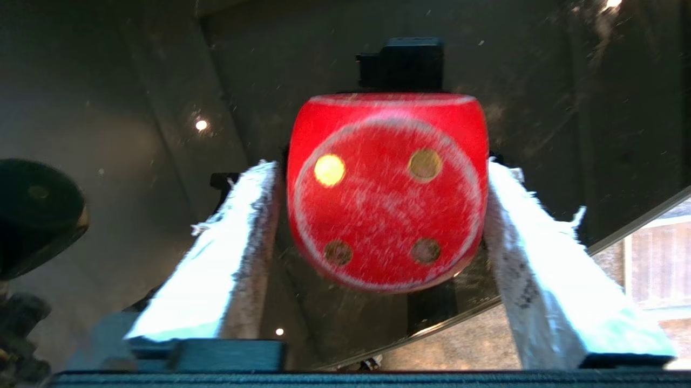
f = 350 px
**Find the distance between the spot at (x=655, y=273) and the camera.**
roughly 577 mm

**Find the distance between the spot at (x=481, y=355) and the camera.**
roughly 681 mm

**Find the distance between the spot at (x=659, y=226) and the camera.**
roughly 550 mm

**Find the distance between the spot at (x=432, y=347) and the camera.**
roughly 693 mm

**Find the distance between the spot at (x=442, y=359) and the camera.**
roughly 697 mm

